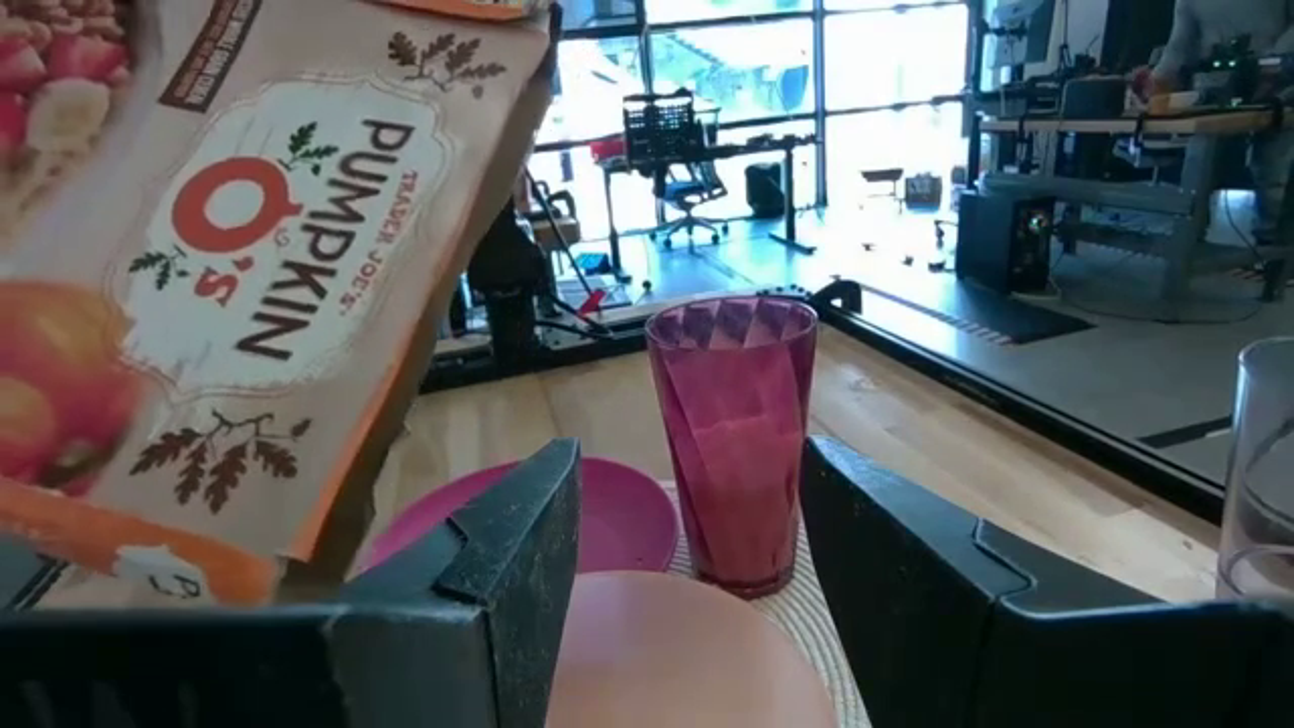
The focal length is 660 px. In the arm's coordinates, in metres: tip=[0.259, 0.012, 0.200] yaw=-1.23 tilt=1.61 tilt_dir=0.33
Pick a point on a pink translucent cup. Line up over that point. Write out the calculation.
Pink translucent cup: at (730, 435)
Spot straight below the gripper: below the picture
Offset right in the picture ~ 0.022 m
Offset up in the picture ~ 0.213 m
Picture right, in the arm's axes = (cos(yaw), sin(yaw)) = (cos(-1.23), sin(-1.23)) = (0.334, -0.942)
Picture up, in the arm's axes = (-sin(yaw), cos(yaw)) = (0.942, 0.334)
Move = offset right * picture right + offset up * picture up = 0.022 * (0.334, -0.942) + 0.213 * (0.942, 0.334) = (0.208, 0.050) m
Target = tip + move = (0.259, 0.012) + (0.208, 0.050) = (0.467, 0.062) m
Distance to move = sqrt(0.208**2 + 0.050**2) = 0.214 m
Lined up to begin with (within 0.02 m)? 0.214 >= 0.02, so no
